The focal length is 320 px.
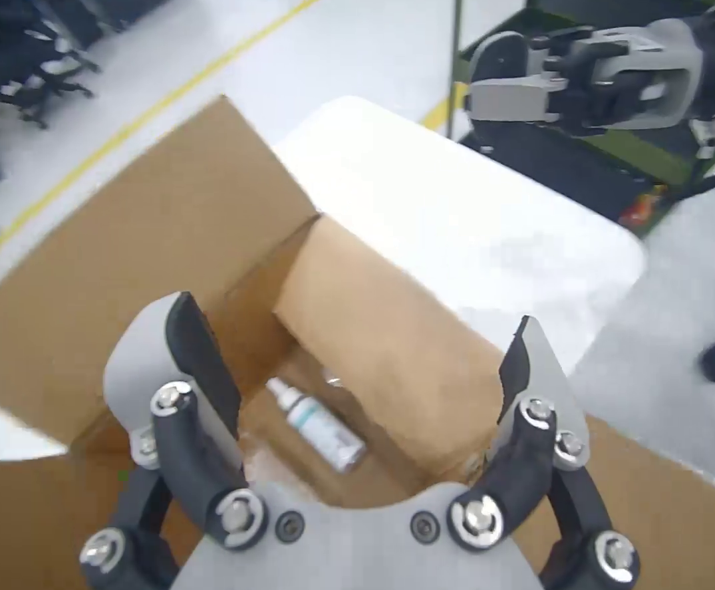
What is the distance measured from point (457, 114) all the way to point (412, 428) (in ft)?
5.174

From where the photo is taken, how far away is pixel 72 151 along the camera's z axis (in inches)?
74.12

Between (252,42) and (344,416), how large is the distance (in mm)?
2508

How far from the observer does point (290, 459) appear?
0.367 m

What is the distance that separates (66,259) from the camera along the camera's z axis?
0.235 metres

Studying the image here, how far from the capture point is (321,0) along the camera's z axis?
2103mm

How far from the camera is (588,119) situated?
0.172 m

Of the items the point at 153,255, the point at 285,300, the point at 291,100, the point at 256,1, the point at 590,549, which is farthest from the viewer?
the point at 256,1

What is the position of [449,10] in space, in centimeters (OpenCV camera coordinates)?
(54.0, -167.0, 180.6)

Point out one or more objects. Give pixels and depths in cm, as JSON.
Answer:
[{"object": "spray bottle", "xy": [320, 424], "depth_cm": 34.5}]

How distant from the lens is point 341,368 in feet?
1.005

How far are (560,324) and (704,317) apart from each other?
962 mm

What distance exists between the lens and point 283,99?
1711mm

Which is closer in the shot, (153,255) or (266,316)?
(153,255)

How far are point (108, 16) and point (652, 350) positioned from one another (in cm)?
410.3

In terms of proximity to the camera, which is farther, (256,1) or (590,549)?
(256,1)

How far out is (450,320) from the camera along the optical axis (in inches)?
10.15

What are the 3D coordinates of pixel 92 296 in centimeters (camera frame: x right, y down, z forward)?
(-21.1, 0.1, 24.6)
